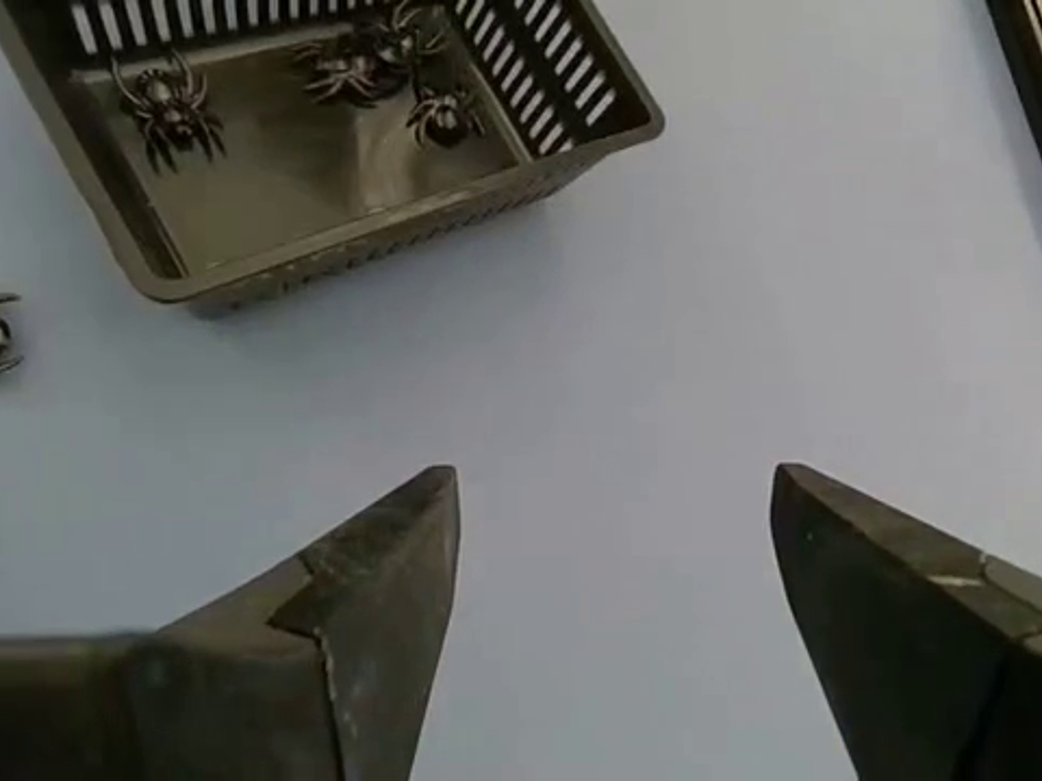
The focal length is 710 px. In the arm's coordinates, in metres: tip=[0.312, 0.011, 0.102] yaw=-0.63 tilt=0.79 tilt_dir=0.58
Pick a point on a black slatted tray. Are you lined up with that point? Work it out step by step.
Black slatted tray: at (328, 131)
Spot straight below the gripper: (458, 582)
Offset right in the image ≈ -0.052 m
Offset up in the image ≈ 0.141 m
Image right, in the arm's axes = (cos(yaw), sin(yaw)) = (cos(-0.63), sin(-0.63)) = (0.808, -0.589)
Image up, in the arm's axes = (-sin(yaw), cos(yaw)) = (0.589, 0.808)
Move = offset right × image right + offset up × image up = -0.052 × (0.808, -0.589) + 0.141 × (0.589, 0.808) = (0.041, 0.145) m
Target = tip + move = (0.312, 0.011) + (0.041, 0.145) = (0.353, 0.156) m
Length of the move = √(0.041² + 0.145²) = 0.151 m
Lined up (within 0.02 m)? 0.151 ≥ 0.02, so no
